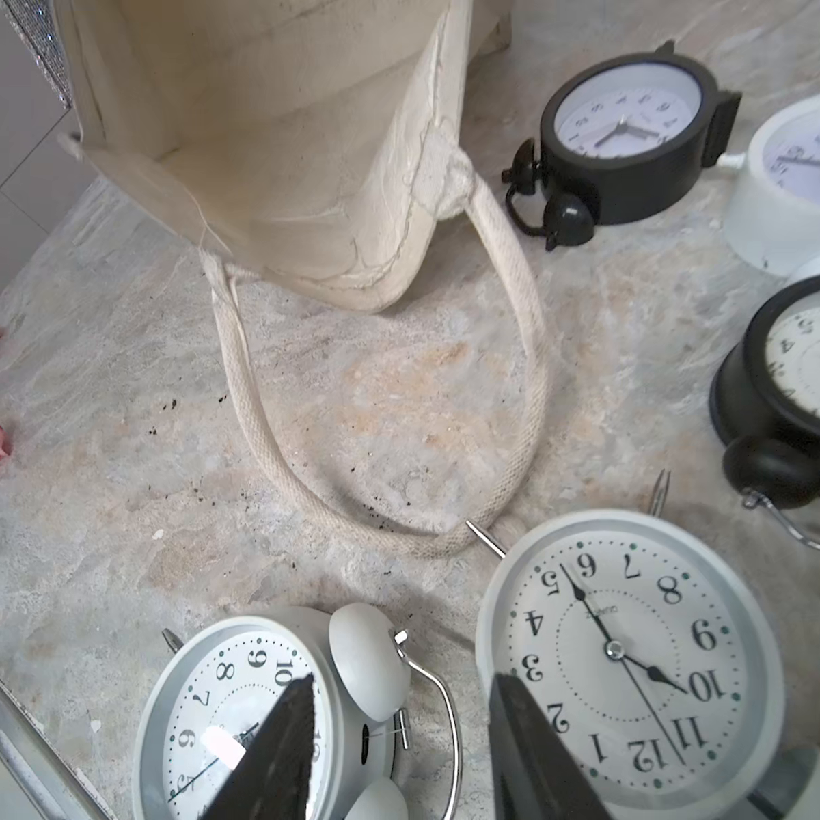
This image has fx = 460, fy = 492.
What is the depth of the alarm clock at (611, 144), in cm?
30.6
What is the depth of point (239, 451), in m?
0.33
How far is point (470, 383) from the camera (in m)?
0.29
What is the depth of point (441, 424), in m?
0.29
